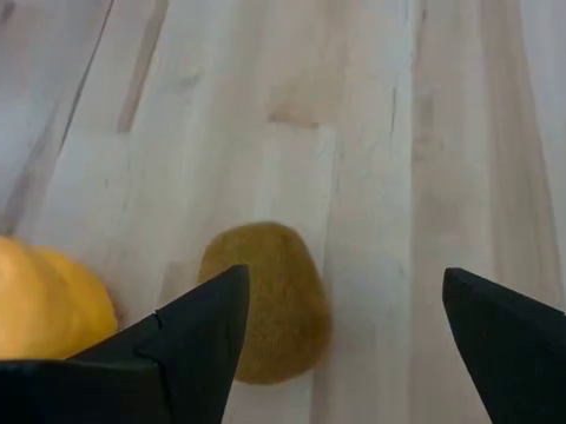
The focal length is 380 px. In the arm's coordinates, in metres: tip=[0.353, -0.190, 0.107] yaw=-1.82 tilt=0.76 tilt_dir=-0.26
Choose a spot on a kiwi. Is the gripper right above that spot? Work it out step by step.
Kiwi: at (269, 300)
Spot straight below the gripper: (332, 325)
Gap right in the picture ≈ -0.028 m
Gap up in the picture ≈ 0.003 m
Picture right, in the arm's axes = (cos(yaw), sin(yaw)) = (cos(-1.82), sin(-1.82)) = (-0.247, -0.969)
Picture up, in the arm's axes = (-sin(yaw), cos(yaw)) = (0.969, -0.247)
Move = gap right × picture right + gap up × picture up = -0.028 × (-0.247, -0.969) + 0.003 × (0.969, -0.247) = (0.010, 0.026) m
Target = tip + move = (0.353, -0.190) + (0.010, 0.026) = (0.363, -0.164) m
Length of the move = √(0.010² + 0.026²) = 0.028 m
Lined up (within 0.02 m)? 0.028 ≥ 0.02, so no
